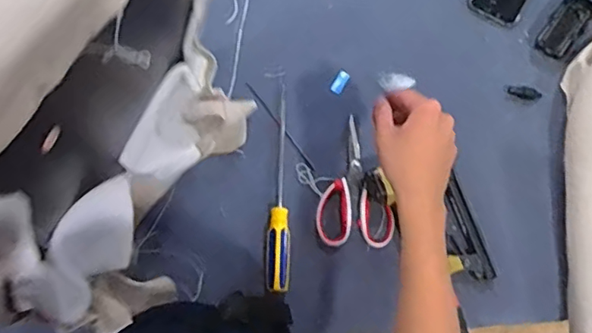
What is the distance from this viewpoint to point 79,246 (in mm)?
604

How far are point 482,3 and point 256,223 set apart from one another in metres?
0.481

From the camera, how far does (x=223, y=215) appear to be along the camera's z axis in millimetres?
762

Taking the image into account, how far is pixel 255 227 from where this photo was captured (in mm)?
758

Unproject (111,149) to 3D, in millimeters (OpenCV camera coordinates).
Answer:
(-219, -20, 660)

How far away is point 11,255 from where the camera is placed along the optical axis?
43.8cm

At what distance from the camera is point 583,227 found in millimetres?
748

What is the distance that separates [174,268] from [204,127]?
19.4cm

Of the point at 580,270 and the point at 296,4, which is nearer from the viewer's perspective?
the point at 580,270

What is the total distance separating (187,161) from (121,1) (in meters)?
0.360

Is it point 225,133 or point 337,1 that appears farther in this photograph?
point 337,1

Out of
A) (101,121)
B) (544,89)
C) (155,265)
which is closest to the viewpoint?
(101,121)

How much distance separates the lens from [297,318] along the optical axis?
2.399 feet

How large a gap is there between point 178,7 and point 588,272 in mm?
627

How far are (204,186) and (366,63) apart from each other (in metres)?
0.301

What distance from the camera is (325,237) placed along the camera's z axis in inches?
29.91

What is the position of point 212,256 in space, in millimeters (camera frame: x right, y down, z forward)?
(-112, 120, 738)

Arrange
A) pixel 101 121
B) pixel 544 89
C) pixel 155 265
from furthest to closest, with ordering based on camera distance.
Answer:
pixel 544 89 > pixel 155 265 > pixel 101 121

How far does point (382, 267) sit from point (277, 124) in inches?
9.94

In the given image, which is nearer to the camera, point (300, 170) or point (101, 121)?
point (101, 121)

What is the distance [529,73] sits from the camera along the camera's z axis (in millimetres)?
813

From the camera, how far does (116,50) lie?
0.422 metres

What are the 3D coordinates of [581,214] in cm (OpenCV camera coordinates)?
(39.3, 6.6, 75.2)
